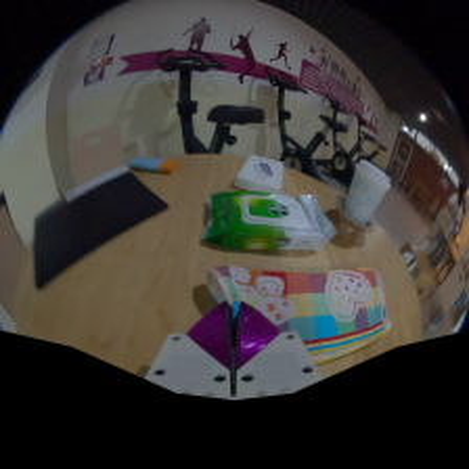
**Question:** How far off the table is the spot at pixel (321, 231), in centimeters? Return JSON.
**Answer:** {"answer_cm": 3.9}

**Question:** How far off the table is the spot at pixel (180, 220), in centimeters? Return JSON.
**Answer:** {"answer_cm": 0.0}

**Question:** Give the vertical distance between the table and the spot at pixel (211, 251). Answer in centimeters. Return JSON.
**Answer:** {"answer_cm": 0.0}

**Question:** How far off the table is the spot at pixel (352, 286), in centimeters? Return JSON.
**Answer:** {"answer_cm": 2.4}

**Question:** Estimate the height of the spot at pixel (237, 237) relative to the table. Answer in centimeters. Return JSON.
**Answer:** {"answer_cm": 2.1}

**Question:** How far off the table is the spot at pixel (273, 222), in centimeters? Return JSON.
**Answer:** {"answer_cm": 4.0}

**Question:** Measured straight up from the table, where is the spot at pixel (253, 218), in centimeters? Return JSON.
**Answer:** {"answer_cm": 3.8}

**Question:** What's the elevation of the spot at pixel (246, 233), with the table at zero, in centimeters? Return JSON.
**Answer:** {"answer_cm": 2.8}

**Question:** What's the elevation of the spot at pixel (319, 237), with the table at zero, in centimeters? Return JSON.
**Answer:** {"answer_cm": 3.5}

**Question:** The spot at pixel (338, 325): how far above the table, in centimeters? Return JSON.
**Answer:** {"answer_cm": 2.1}

